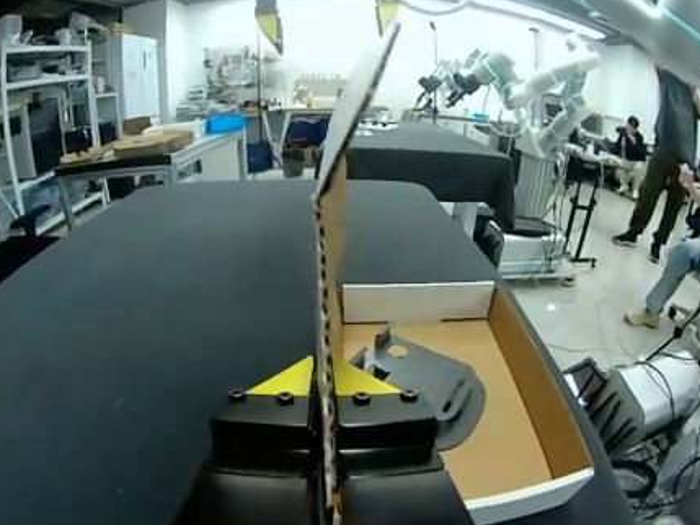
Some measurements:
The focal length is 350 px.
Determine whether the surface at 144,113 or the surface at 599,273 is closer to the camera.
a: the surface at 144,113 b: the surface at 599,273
b
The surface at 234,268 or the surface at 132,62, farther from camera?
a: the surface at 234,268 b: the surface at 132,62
b
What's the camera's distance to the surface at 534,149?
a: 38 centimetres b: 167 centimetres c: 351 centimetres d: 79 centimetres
b
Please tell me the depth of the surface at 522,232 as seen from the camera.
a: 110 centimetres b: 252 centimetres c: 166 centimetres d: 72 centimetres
c
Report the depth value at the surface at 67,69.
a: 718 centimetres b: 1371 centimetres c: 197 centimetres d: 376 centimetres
c
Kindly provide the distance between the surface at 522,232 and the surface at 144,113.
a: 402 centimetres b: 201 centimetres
a
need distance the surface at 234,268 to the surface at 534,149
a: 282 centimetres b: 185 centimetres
b
